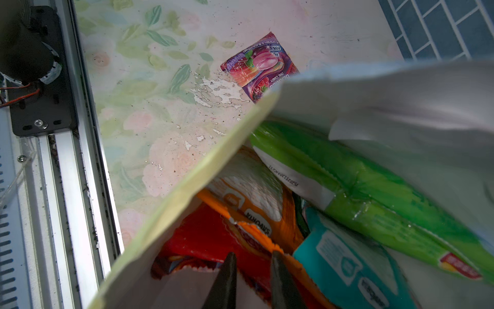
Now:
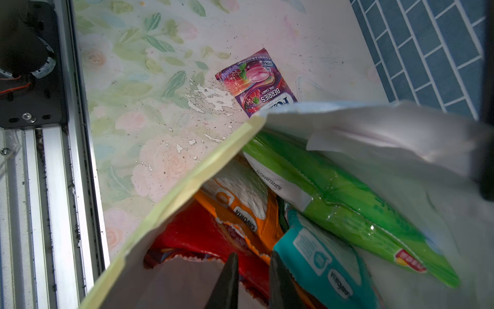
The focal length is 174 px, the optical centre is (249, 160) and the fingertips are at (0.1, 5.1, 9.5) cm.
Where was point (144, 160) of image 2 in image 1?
[154, 159]
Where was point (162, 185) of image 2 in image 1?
[173, 184]
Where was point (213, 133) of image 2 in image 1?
[222, 127]
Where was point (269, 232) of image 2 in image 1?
[286, 235]
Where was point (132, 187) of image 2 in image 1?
[144, 188]
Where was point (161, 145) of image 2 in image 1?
[169, 144]
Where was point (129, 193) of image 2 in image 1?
[141, 194]
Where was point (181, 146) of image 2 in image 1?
[189, 144]
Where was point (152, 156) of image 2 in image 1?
[161, 155]
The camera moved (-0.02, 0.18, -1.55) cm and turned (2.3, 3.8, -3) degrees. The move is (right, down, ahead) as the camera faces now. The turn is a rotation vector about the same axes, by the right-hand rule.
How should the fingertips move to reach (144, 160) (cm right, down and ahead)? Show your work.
Same point in image 1: (154, 159)
Lens distortion: small
Without the rotation = (154, 159) rotated by (-2.3, -3.8, 3) degrees = (138, 161)
Disparity in x = 138 − 144 = -6 px, too small to triangulate
Depth by eye ≈ 29.2 cm
Right of the camera = (x − centre x) × depth ÷ focal length = (144 − 249) × 29.2 ÷ 174 = -17.6 cm
Down from the camera = (y − centre y) × depth ÷ focal length = (160 − 160) × 29.2 ÷ 174 = 0.0 cm
From the fingertips = (right, down, depth) − fingertips = (-17.6, 0.0, 29.2) − (0.1, 5.1, 9.5) = (-17.7, -5.1, 19.7) cm
Would closing now pinch that exact spot? no
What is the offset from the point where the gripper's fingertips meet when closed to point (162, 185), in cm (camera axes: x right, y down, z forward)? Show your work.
Same point in image 1: (173, 184)
Lens distortion: small
Without the rotation = (173, 184) rotated by (-2.3, -3.8, 3) degrees = (157, 188)
Disparity in x = 157 − 162 = -5 px, too small to triangulate
Depth by eye ≈ 29.0 cm
Right of the camera ≈ -14.5 cm
Down from the camera ≈ 4.0 cm
From the fingertips = (right, down, depth) − fingertips = (-14.5, 4.0, 29.0) − (0.1, 5.1, 9.5) = (-14.6, -1.1, 19.5) cm
Would closing now pinch that exact spot? no
